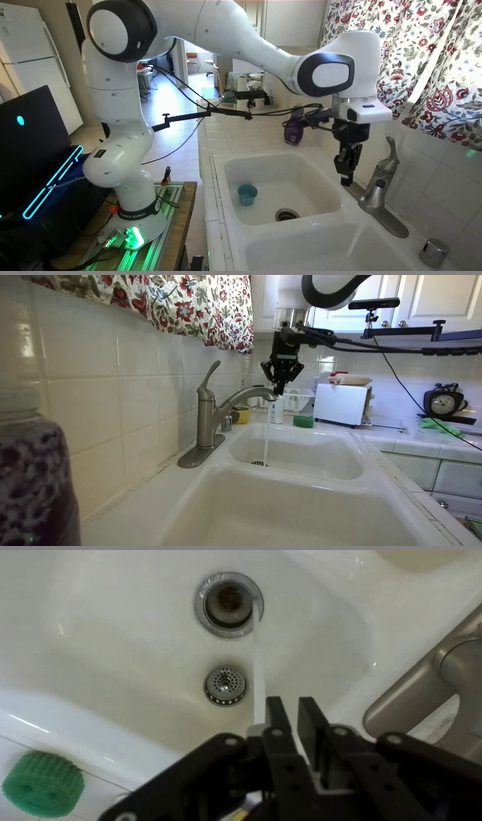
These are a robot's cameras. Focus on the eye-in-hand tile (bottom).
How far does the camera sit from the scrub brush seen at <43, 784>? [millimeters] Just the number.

440

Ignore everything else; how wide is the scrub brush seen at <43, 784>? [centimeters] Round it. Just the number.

10

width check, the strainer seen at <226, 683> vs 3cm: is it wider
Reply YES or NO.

YES

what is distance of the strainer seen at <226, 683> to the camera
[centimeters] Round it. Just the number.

61

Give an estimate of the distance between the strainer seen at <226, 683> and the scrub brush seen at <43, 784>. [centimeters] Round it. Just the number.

33

